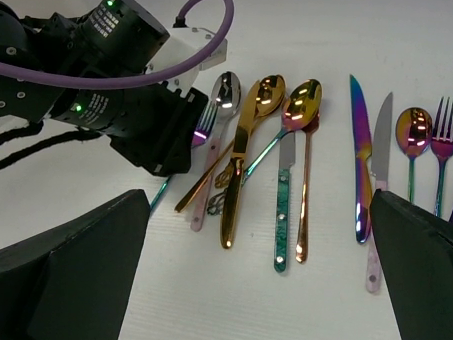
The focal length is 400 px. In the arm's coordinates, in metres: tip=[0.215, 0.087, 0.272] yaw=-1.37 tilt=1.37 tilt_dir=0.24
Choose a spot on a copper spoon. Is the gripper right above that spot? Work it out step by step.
Copper spoon: at (305, 195)
Going straight down, the gripper lands at: (317, 298)
Gap right in the picture ≈ -0.005 m
Gap up in the picture ≈ 0.108 m
Picture right, in the arm's axes = (cos(yaw), sin(yaw)) = (cos(-1.37), sin(-1.37)) = (0.199, -0.980)
Picture up, in the arm's axes = (-sin(yaw), cos(yaw)) = (0.980, 0.199)
Move = gap right × picture right + gap up × picture up = -0.005 × (0.199, -0.980) + 0.108 × (0.980, 0.199) = (0.105, 0.026) m
New position = tip + move = (0.215, 0.087) + (0.105, 0.026) = (0.320, 0.113) m
Distance to move = √(0.105² + 0.026²) = 0.108 m
Lined up (within 0.02 m)? 0.108 ≥ 0.02, so no
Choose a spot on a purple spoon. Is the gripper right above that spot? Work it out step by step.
Purple spoon: at (413, 135)
Going straight down, the gripper lands at: (317, 298)
Gap right in the picture ≈ 0.117 m
Gap up in the picture ≈ 0.161 m
Picture right, in the arm's axes = (cos(yaw), sin(yaw)) = (cos(-1.37), sin(-1.37)) = (0.199, -0.980)
Picture up, in the arm's axes = (-sin(yaw), cos(yaw)) = (0.980, 0.199)
Move = gap right × picture right + gap up × picture up = 0.117 × (0.199, -0.980) + 0.161 × (0.980, 0.199) = (0.181, -0.083) m
New position = tip + move = (0.215, 0.087) + (0.181, -0.083) = (0.396, 0.004) m
Distance to move = √(0.181² + (-0.083)²) = 0.199 m
Lined up (within 0.02 m)? 0.199 ≥ 0.02, so no
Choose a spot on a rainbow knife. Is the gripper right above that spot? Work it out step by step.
Rainbow knife: at (359, 156)
Going straight down, the gripper lands at: (317, 298)
Gap right in the picture ≈ 0.059 m
Gap up in the picture ≈ 0.148 m
Picture right, in the arm's axes = (cos(yaw), sin(yaw)) = (cos(-1.37), sin(-1.37)) = (0.199, -0.980)
Picture up, in the arm's axes = (-sin(yaw), cos(yaw)) = (0.980, 0.199)
Move = gap right × picture right + gap up × picture up = 0.059 × (0.199, -0.980) + 0.148 × (0.980, 0.199) = (0.157, -0.028) m
New position = tip + move = (0.215, 0.087) + (0.157, -0.028) = (0.372, 0.059) m
Distance to move = √(0.157² + (-0.028)²) = 0.159 m
Lined up (within 0.02 m)? 0.159 ≥ 0.02, so no
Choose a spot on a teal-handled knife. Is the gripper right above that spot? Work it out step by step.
Teal-handled knife: at (282, 216)
Going straight down, the gripper lands at: (317, 298)
Gap right in the picture ≈ -0.031 m
Gap up in the picture ≈ 0.084 m
Picture right, in the arm's axes = (cos(yaw), sin(yaw)) = (cos(-1.37), sin(-1.37)) = (0.199, -0.980)
Picture up, in the arm's axes = (-sin(yaw), cos(yaw)) = (0.980, 0.199)
Move = gap right × picture right + gap up × picture up = -0.031 × (0.199, -0.980) + 0.084 × (0.980, 0.199) = (0.076, 0.047) m
New position = tip + move = (0.215, 0.087) + (0.076, 0.047) = (0.291, 0.134) m
Distance to move = √(0.076² + 0.047²) = 0.089 m
Lined up (within 0.02 m)? 0.089 ≥ 0.02, so no
